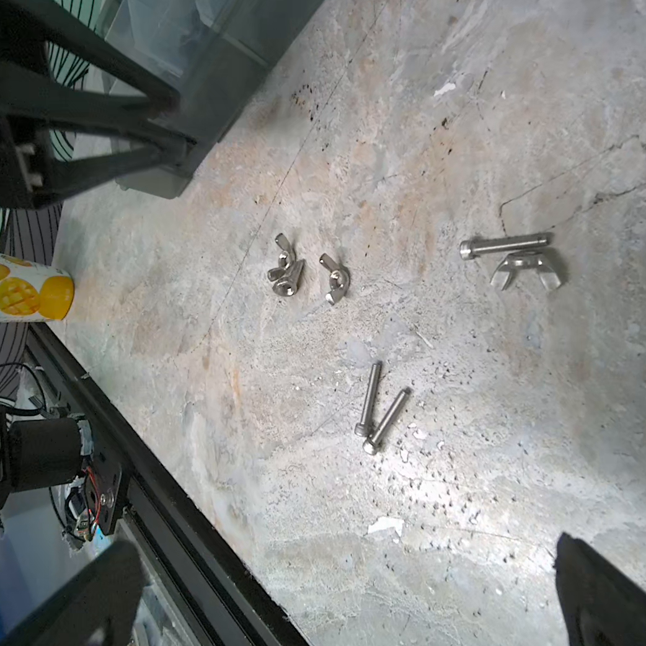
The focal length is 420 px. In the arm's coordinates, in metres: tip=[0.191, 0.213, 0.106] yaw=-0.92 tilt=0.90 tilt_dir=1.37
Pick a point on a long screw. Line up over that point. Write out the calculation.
Long screw: at (374, 372)
Spot straight below the gripper: (497, 492)
Error right in the image ≈ -0.060 m
Error up in the image ≈ 0.048 m
Image right, in the arm's axes = (cos(yaw), sin(yaw)) = (cos(-0.92), sin(-0.92)) = (0.606, -0.796)
Image up, in the arm's axes = (-sin(yaw), cos(yaw)) = (0.796, 0.606)
Move = error right × image right + error up × image up = -0.060 × (0.606, -0.796) + 0.048 × (0.796, 0.606) = (0.002, 0.077) m
New position = tip + move = (0.191, 0.213) + (0.002, 0.077) = (0.193, 0.290) m
Distance to move = √(0.002² + 0.077²) = 0.077 m
Lined up before the move (within 0.02 m)? 0.077 ≥ 0.02, so no
